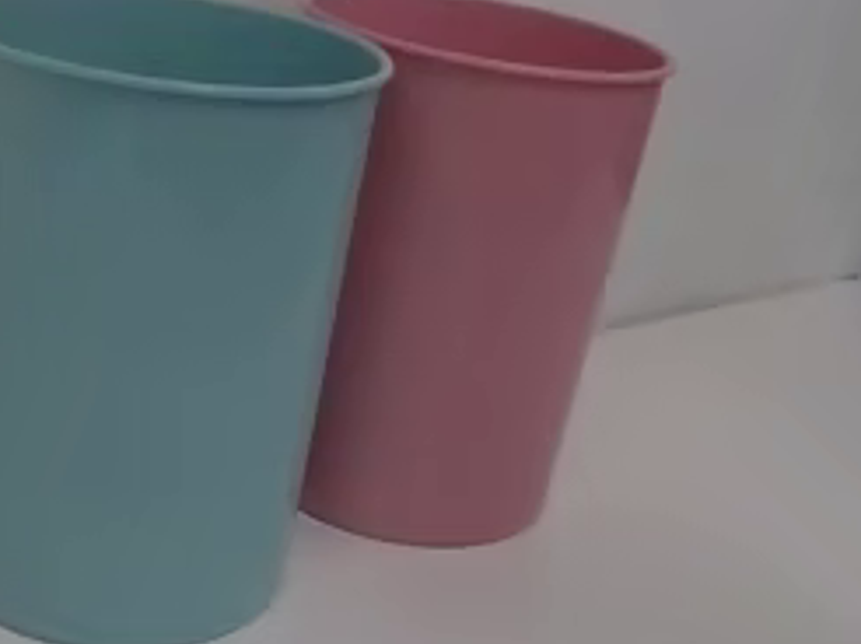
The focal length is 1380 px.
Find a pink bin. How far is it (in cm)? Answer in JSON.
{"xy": [481, 267], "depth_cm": 56.5}
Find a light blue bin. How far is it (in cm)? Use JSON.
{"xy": [152, 316], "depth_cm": 46.3}
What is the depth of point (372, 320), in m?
0.585
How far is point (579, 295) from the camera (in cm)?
59.3
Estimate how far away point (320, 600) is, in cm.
57.2
